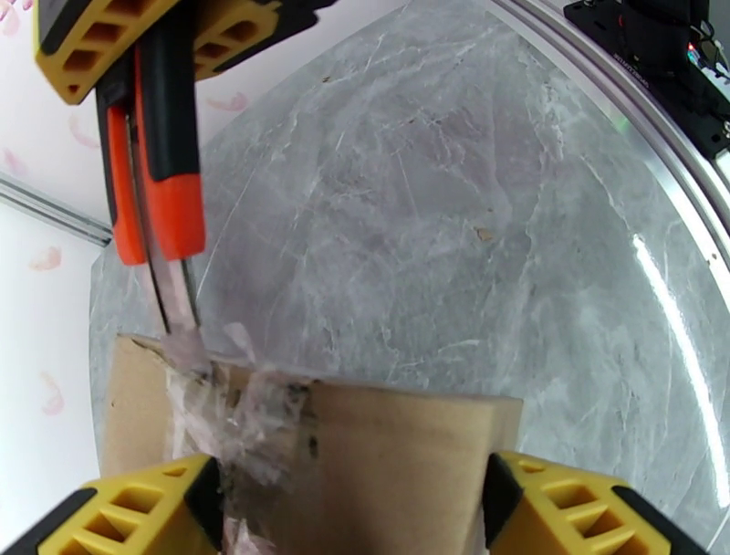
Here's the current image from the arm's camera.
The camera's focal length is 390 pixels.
Q: The surface at [417, 329] is how far from the camera? [cm] Round it.
A: 25 centimetres.
Q: The surface at [609, 155] is how far from the camera? [cm] Round it.
A: 21 centimetres.
Q: The surface at [234, 454] is how far from the camera? [cm] Round it.
A: 9 centimetres.
Q: The surface at [310, 36] is how far from the camera? [cm] Round it.
A: 42 centimetres.
